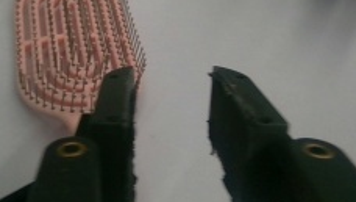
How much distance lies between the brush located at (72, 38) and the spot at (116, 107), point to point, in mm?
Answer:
133 millimetres.
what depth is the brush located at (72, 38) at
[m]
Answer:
0.201 metres.
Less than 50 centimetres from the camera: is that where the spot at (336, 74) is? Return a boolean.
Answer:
True
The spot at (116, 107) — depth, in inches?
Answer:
3.3 inches.
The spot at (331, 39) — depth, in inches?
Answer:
11.3 inches.
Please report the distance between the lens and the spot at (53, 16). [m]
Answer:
0.205 metres.
